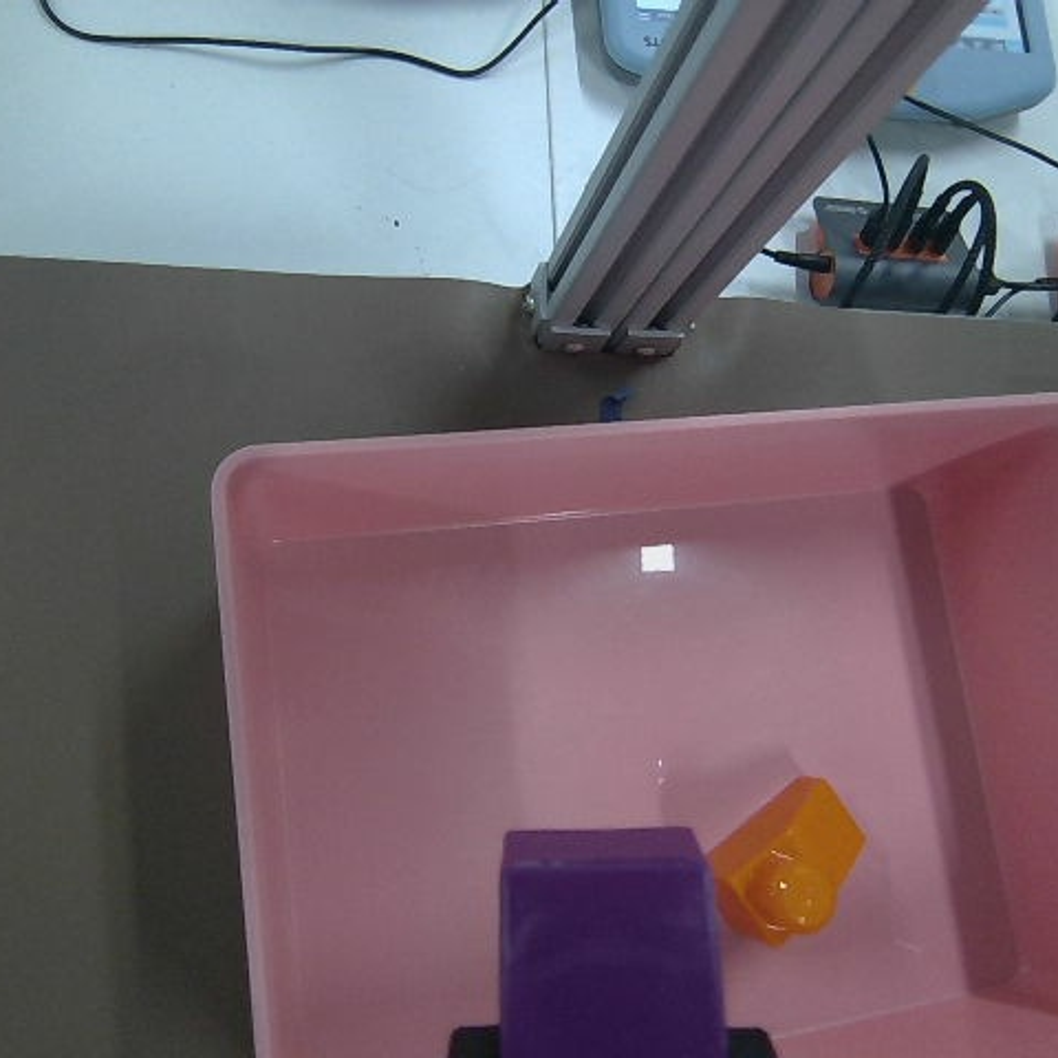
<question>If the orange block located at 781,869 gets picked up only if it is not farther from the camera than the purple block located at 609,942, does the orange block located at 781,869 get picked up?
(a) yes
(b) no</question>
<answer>b</answer>
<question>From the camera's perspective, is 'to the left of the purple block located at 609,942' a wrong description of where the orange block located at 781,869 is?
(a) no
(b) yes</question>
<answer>b</answer>
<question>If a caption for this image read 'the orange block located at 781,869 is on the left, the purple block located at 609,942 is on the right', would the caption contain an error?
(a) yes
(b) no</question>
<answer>a</answer>
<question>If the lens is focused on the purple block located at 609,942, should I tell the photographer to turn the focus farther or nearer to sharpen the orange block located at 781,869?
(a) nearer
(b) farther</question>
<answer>b</answer>
